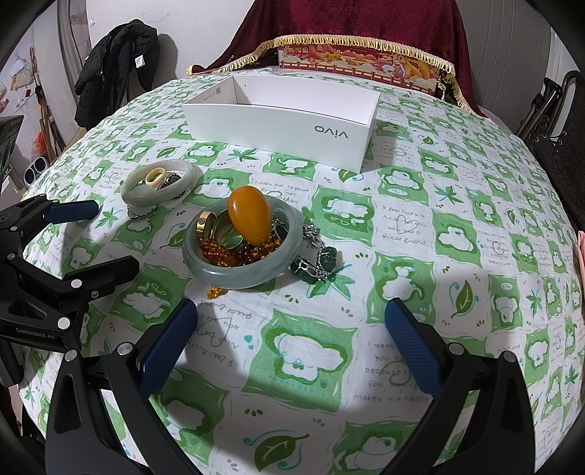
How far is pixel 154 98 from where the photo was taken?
1.169 feet

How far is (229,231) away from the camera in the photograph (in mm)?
139

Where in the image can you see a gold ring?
(206, 224)

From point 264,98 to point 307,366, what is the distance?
0.28 metres

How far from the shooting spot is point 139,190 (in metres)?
0.15

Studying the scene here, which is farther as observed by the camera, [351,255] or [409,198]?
[409,198]

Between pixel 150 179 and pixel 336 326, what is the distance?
0.19m

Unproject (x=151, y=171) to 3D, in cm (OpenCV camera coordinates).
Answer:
(-13.0, -6.3, 17.4)

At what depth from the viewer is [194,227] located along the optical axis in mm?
127

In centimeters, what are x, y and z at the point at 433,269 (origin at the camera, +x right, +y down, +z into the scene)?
(9.0, 2.0, 11.9)

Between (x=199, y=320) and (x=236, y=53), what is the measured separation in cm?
63.5

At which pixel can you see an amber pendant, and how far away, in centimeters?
(249, 214), 11.4 centimeters

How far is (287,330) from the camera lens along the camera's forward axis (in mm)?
102

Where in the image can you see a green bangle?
(243,249)

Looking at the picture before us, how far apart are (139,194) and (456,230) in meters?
0.25

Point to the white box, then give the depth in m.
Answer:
[282,117], 0.160 m

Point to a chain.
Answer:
[316, 258]

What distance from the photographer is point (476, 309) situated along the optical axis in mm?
100

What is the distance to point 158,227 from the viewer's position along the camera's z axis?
143 millimetres

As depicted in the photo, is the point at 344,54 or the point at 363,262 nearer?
the point at 363,262

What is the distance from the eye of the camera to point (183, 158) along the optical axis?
19.4 cm

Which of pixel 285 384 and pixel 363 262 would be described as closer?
pixel 285 384
